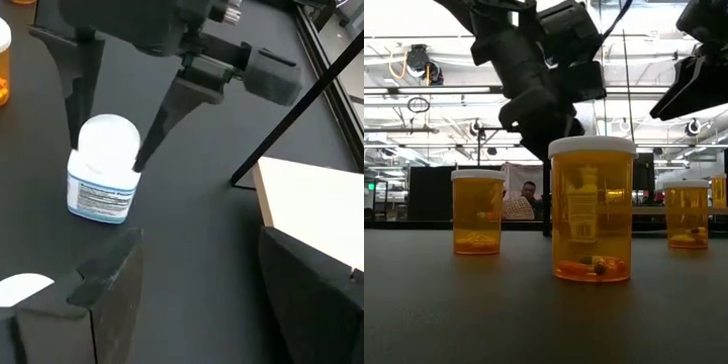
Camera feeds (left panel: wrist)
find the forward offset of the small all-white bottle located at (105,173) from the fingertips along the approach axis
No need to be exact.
roughly 0.11 m

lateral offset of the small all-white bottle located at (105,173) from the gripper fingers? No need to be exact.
left 0.05 m

